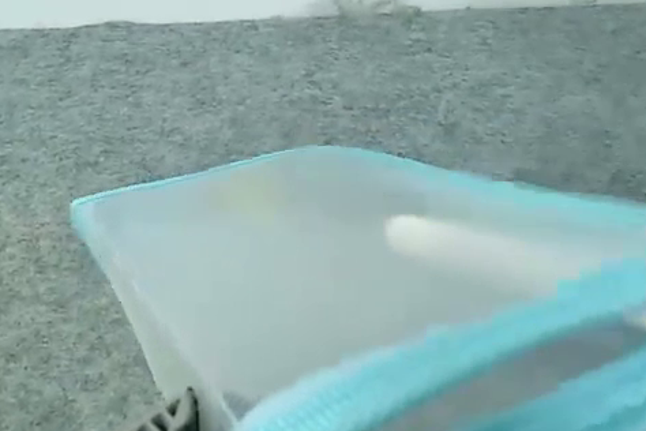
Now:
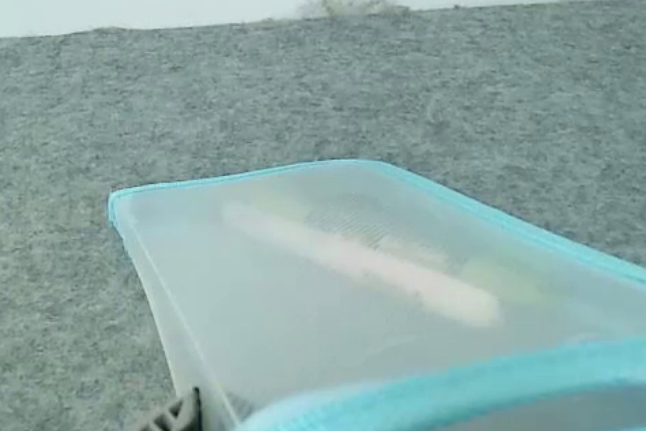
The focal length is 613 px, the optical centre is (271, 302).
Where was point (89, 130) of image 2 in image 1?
[98, 124]
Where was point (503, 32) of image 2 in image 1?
[514, 34]
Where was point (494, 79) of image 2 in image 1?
[505, 81]
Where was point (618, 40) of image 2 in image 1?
[628, 45]
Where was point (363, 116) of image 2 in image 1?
[373, 116]
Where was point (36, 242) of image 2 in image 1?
[43, 234]
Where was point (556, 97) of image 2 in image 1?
[567, 100]
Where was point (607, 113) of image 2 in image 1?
[617, 118]
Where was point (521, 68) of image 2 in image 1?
[531, 71]
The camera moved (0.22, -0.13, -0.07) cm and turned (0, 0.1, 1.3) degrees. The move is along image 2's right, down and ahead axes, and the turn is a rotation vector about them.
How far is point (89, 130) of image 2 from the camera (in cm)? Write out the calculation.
In image 1: (98, 124)
Lens distortion: small
Without the rotation = (98, 124) rotated by (0, -0.1, -1.3) degrees = (93, 128)
Shift in x = 93 - 89 = 4 px, too small to triangulate
Estimated depth ~ 33.3 cm
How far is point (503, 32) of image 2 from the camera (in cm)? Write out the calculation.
In image 1: (514, 34)
Lens distortion: small
Without the rotation = (514, 34) rotated by (0, -0.1, -1.3) degrees = (507, 29)
Shift in x = 507 - 503 = 4 px, too small to triangulate
Estimated depth ~ 38.2 cm
